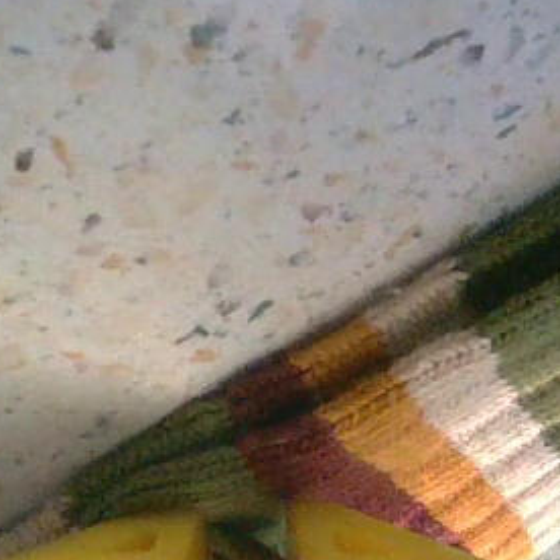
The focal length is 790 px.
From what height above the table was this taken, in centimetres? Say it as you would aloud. five centimetres
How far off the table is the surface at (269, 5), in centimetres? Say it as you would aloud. zero centimetres
